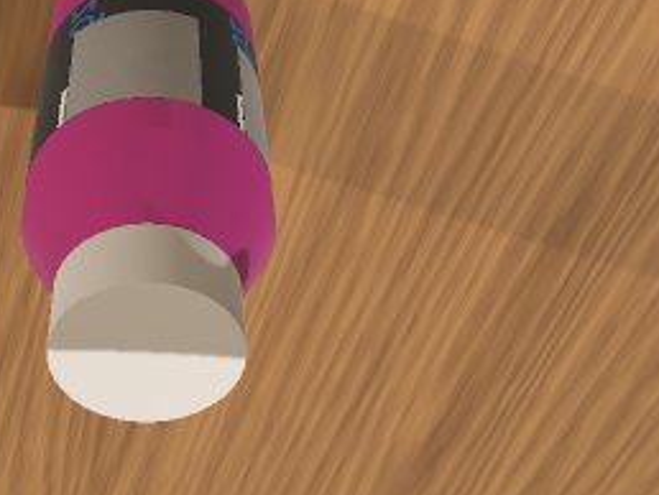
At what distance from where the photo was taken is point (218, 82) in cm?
19.7

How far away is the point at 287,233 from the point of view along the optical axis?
28.1 centimetres

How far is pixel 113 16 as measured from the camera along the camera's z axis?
206 millimetres

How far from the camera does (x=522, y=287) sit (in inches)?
11.88
